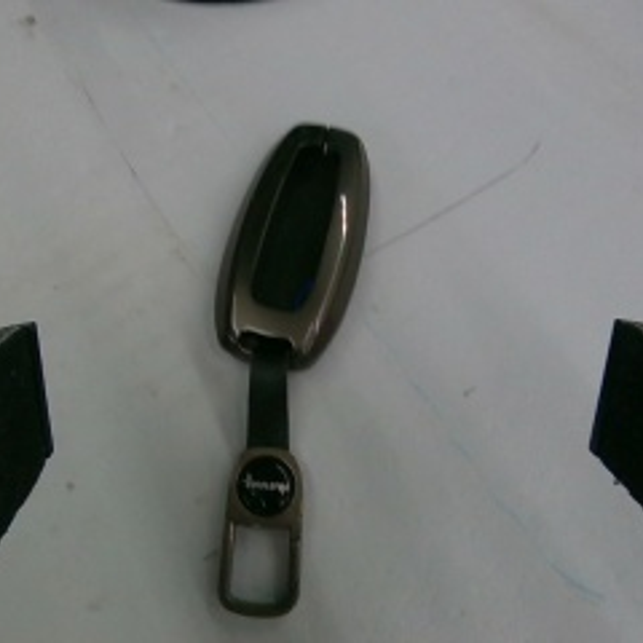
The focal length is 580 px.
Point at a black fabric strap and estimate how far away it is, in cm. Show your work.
Pixel: (266, 435)
Endpoints: (267, 445), (270, 341)
Size in pixels = sqrt((270 - 267)^2 + (445 - 341)^2) = 104 px
Physical size: about 2.9 cm
Depth = focal length * physical size / size in pixels = 580 * 2.9 / 104 = 16.2 cm
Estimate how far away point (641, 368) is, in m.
0.084
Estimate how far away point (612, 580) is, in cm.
15.1
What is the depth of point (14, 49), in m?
0.236
